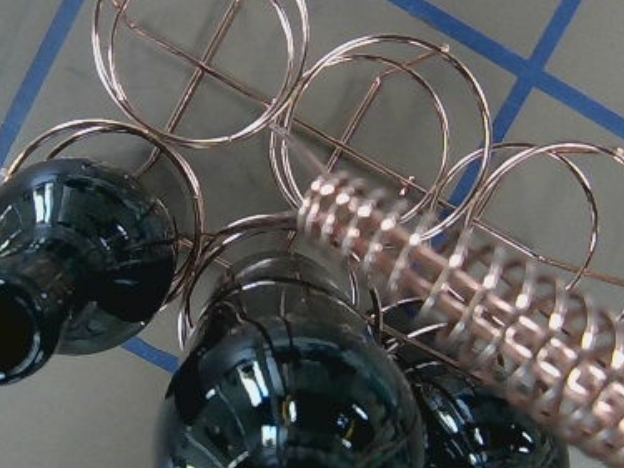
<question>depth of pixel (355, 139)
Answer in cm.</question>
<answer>Depth: 43cm.</answer>
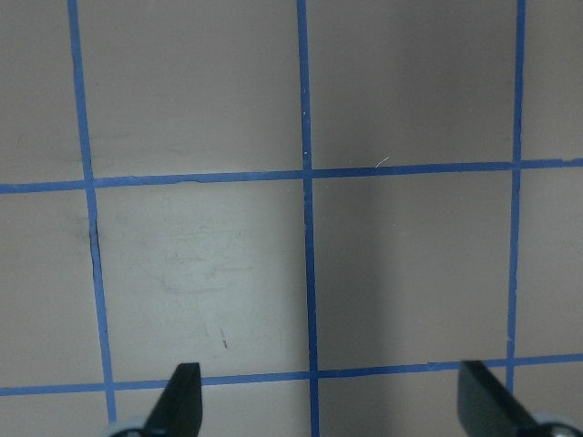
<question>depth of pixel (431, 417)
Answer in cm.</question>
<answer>Depth: 52cm.</answer>
